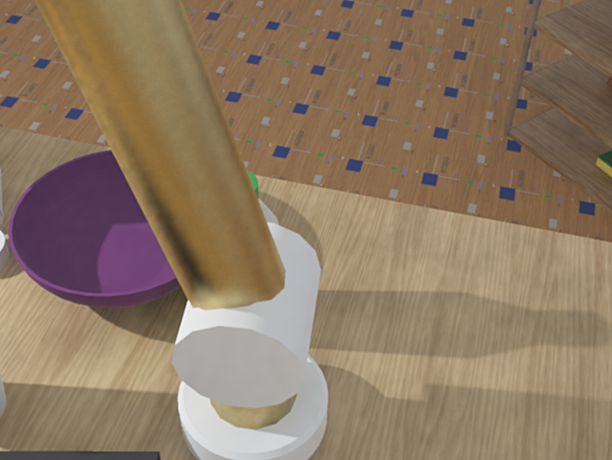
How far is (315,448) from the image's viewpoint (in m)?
0.63

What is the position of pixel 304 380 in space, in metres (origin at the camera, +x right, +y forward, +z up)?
(-0.001, 0.643, -0.112)

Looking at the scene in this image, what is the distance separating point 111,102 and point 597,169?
164.3 centimetres

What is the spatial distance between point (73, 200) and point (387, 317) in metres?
0.31

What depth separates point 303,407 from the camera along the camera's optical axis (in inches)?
24.65

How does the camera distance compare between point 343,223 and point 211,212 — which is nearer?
point 211,212

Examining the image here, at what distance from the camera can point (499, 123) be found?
79.82 inches

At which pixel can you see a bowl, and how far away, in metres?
(89, 236), 0.788 metres

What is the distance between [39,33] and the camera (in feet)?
7.44

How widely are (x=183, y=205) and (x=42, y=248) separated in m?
0.33

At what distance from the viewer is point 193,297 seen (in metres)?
0.53

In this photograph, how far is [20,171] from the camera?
85.9 centimetres

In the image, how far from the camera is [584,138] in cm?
197.1

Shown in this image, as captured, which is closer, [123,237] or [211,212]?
[211,212]

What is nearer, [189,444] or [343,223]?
[189,444]

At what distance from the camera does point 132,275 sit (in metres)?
0.76

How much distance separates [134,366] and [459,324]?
0.892ft

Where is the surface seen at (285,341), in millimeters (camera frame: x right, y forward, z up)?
(-12, 520, -67)
